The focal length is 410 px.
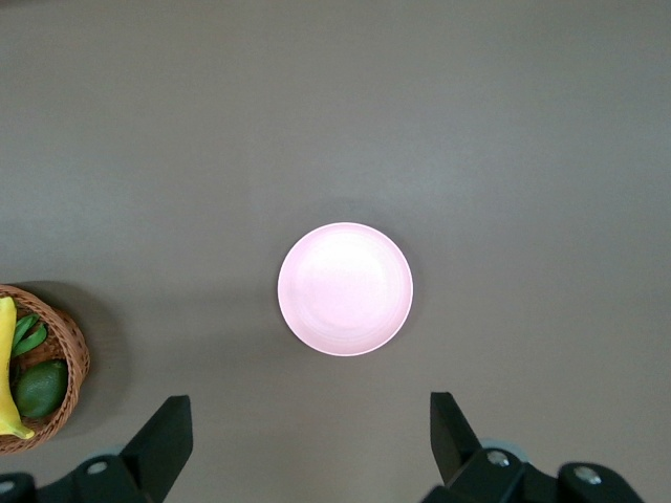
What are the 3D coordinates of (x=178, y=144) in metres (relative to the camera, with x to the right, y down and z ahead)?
(-0.239, -0.164, 0.607)

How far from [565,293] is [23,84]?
87.8 centimetres

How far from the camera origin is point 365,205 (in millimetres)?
609

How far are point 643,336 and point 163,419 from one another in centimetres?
72.1

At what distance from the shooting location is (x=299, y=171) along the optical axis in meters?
0.61

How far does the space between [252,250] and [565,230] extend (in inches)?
18.68

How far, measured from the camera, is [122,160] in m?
0.61

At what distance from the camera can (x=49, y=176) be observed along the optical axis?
61.2cm

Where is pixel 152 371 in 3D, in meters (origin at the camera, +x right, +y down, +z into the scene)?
(-0.289, 0.184, 0.628)

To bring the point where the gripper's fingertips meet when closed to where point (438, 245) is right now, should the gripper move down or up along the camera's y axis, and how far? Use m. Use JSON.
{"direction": "up", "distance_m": 0.071}

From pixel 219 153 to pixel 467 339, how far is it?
1.537 ft

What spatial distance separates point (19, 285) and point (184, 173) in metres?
0.31

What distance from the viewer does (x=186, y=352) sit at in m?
0.63

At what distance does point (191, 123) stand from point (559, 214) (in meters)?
0.57

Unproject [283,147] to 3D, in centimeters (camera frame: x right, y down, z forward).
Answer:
(-8.1, -15.8, 60.5)

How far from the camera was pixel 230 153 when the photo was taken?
0.61 meters

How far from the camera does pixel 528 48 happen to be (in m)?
0.59

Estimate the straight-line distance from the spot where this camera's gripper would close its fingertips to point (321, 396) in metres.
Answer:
0.49

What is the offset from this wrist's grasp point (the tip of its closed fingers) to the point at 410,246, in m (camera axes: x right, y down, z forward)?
(0.120, -0.069, 0.448)

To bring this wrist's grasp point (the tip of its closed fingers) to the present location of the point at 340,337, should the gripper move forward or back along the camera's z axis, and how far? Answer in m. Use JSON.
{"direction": "forward", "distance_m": 0.444}

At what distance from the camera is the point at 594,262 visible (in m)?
0.61

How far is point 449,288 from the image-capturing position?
0.61 metres
